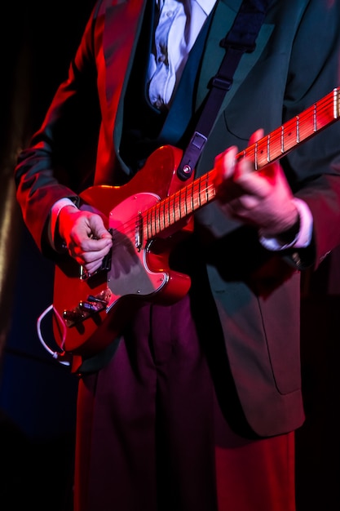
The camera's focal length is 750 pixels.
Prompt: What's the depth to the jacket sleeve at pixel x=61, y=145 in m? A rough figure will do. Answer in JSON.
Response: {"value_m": 1.5}

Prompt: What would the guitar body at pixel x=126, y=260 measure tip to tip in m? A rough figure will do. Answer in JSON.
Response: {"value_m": 0.4}

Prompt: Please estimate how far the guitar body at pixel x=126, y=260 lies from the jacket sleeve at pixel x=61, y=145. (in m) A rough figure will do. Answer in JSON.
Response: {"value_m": 0.4}

